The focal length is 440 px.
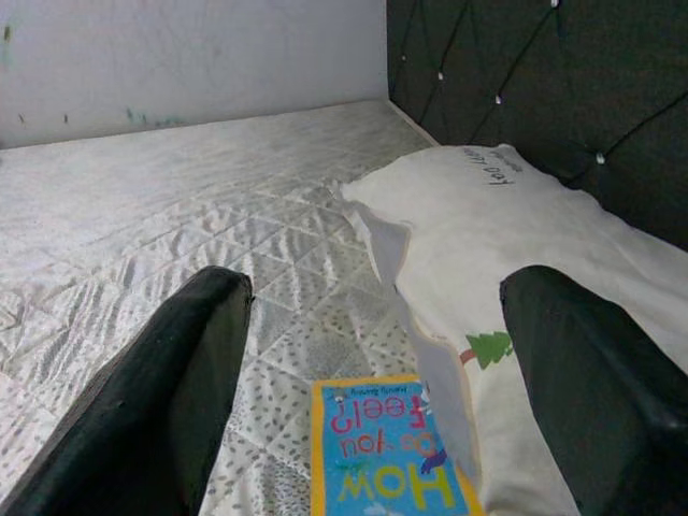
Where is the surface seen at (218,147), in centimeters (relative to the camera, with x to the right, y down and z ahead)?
(-35.5, -29.7, 122.7)

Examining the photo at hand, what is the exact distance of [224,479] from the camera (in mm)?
448

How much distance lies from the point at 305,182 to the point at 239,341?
0.933 m

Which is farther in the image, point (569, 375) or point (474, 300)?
point (474, 300)

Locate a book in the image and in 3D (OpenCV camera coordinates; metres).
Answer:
[387,447], at (0.045, 0.208, 0.468)

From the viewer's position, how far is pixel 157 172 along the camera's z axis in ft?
3.652

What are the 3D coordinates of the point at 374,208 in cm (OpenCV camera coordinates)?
(4.5, -7.0, 67.1)

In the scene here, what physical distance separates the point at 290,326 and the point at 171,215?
1.470 ft

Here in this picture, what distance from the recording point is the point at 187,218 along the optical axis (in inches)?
35.65

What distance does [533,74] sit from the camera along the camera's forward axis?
722mm

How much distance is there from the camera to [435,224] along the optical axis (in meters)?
0.556

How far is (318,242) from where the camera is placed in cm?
80.4

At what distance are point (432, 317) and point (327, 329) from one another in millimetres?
195

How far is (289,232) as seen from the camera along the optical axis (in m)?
0.834

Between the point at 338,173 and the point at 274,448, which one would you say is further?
the point at 338,173

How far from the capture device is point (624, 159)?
0.577 meters

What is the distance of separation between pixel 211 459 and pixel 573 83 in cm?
72.6

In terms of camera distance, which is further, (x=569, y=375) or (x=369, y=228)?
(x=369, y=228)

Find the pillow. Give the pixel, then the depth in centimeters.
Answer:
(515, 237), 48.8 centimeters
